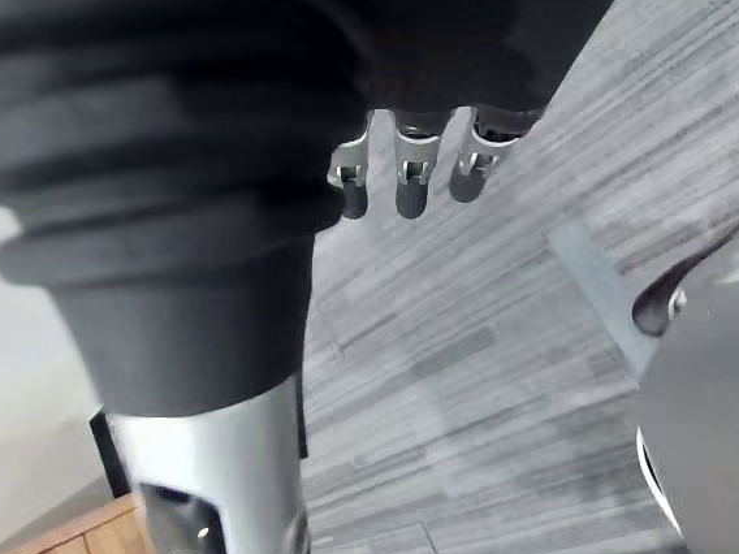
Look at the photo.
- For the surface at (x=276, y=451) and the surface at (x=508, y=502), whose distance to the camera is larger?
- the surface at (x=508, y=502)
- does the surface at (x=720, y=302) sit closer to the lens than the surface at (x=345, y=435) does
- yep
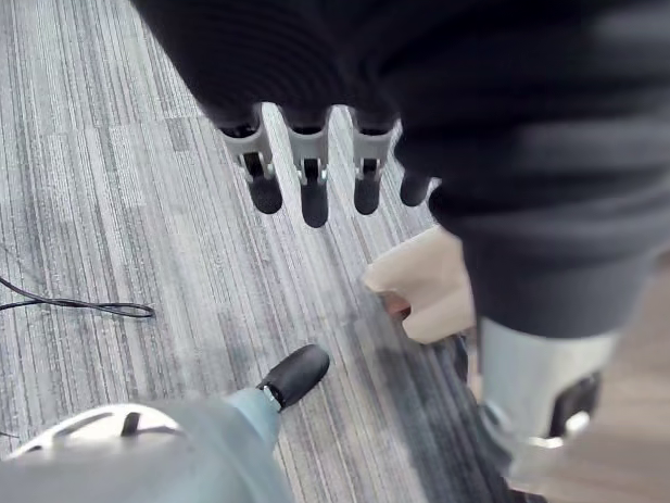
- For the surface at (x=308, y=118) and the surface at (x=337, y=474), whose distance to the camera is larger?
- the surface at (x=337, y=474)
- does the surface at (x=281, y=457) sit closer to the lens than the surface at (x=71, y=32) does
- yep
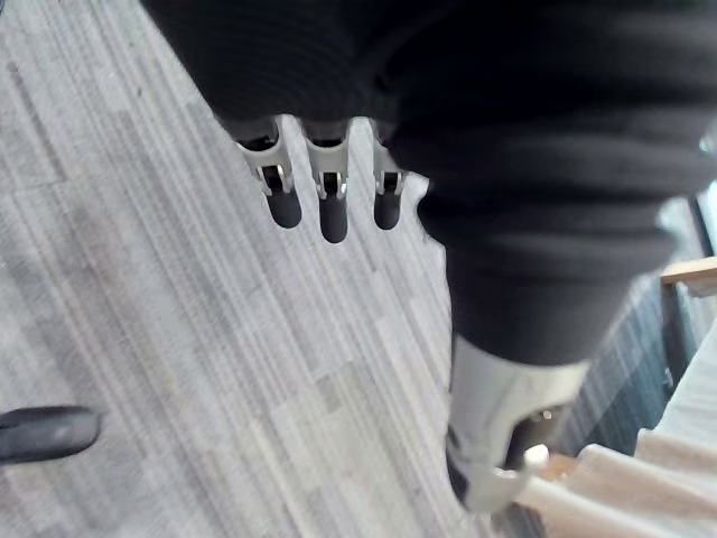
- For the surface at (x=245, y=462) and the surface at (x=531, y=377), whose distance to the camera is larger?
- the surface at (x=245, y=462)
- does the surface at (x=157, y=443) sit closer to the lens than the surface at (x=663, y=495) does
- yep
